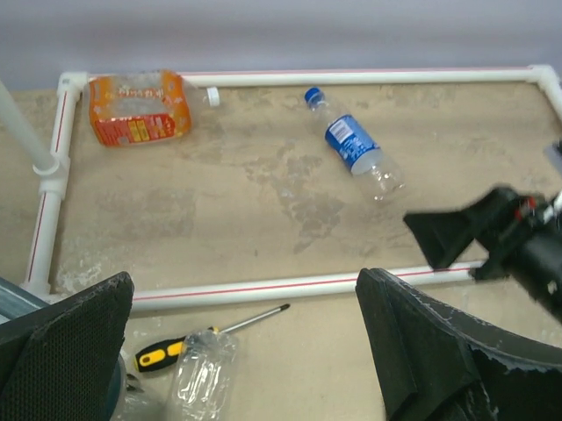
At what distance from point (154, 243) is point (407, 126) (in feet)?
1.533

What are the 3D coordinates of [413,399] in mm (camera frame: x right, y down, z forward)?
(35, 50, 100)

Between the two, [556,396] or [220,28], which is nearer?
[556,396]

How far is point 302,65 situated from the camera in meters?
0.680

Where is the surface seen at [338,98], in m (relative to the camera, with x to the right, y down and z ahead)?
(0.103, -0.201, 0.683)

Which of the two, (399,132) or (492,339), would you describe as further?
(399,132)

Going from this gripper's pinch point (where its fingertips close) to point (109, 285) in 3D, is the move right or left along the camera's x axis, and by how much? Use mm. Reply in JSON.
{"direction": "left", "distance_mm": 44}

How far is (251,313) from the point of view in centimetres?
49.4

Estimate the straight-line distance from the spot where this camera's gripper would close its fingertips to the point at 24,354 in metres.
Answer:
0.083

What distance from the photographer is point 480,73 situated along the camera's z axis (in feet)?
2.397

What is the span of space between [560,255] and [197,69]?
0.578m

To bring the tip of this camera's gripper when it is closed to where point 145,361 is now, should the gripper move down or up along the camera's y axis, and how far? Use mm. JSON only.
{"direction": "down", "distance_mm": 150}

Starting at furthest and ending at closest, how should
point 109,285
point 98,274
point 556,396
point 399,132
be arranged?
point 399,132 > point 98,274 > point 109,285 > point 556,396

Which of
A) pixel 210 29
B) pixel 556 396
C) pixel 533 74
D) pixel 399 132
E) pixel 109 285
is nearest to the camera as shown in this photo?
pixel 556 396

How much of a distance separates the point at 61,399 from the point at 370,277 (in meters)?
0.100

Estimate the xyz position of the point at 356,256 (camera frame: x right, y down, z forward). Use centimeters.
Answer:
(10.9, 6.6, 54.8)

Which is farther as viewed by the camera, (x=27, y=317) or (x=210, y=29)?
(x=210, y=29)

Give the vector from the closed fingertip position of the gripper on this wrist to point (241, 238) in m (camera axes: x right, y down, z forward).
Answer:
(-0.046, 0.014, 0.393)

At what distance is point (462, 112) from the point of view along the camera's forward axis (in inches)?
27.58

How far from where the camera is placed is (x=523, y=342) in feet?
0.262

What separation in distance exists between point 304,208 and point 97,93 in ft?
1.135

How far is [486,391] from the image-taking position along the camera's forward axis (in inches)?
2.73

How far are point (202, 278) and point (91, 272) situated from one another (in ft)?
0.481

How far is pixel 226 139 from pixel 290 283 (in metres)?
0.261

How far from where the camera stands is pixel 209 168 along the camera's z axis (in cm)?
58.7

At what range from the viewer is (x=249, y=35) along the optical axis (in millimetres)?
612

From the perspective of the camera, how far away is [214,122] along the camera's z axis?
24.77 inches
